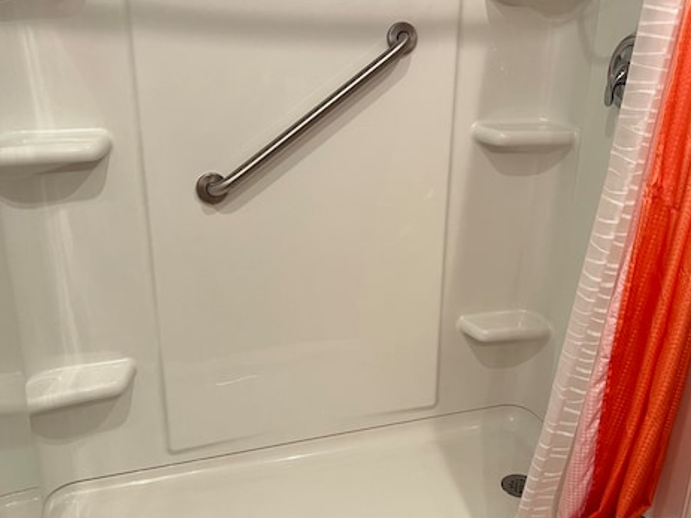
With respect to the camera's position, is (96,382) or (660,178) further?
(96,382)

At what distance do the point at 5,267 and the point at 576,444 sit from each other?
1.14m

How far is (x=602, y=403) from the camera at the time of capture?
126 centimetres

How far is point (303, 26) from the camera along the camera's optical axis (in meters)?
1.55

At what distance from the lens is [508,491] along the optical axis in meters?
1.69

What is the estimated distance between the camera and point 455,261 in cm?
182

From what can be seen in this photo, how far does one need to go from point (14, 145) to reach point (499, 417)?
1375 millimetres

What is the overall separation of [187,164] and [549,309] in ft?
3.31

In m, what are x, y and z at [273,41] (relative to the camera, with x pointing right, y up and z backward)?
(-0.15, 0.46, -1.54)

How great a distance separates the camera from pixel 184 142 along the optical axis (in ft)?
5.07

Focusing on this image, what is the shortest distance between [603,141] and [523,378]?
0.69 metres

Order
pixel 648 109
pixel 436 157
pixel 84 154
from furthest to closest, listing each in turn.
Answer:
pixel 436 157
pixel 84 154
pixel 648 109

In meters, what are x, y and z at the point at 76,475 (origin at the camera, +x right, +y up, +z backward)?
(-0.63, -0.51, -1.68)

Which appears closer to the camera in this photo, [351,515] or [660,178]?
[660,178]

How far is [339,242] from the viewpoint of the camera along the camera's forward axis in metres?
1.71

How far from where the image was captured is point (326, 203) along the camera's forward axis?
5.49 feet

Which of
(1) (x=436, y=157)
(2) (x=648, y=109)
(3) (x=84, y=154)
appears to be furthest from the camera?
(1) (x=436, y=157)

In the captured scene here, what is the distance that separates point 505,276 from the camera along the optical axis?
188 centimetres

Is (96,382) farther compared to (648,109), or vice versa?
(96,382)

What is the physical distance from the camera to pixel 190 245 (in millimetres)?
1608

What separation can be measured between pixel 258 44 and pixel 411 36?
0.34 m

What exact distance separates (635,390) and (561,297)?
603 mm

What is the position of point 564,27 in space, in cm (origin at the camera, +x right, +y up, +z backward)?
(53, 55, -171)
